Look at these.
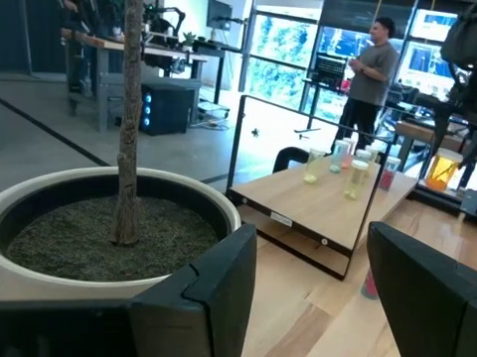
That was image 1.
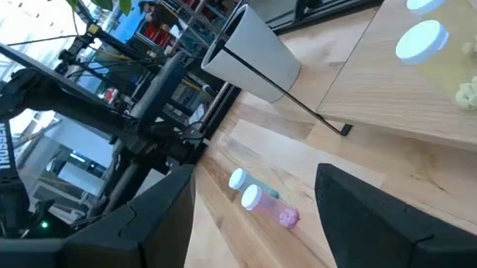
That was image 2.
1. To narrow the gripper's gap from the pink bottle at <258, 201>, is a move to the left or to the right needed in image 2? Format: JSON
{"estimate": "right"}
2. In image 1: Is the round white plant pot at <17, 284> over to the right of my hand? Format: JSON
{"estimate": false}
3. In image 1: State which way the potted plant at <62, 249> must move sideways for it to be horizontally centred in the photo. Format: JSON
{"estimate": "right"}
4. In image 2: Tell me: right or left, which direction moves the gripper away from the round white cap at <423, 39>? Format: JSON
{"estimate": "left"}
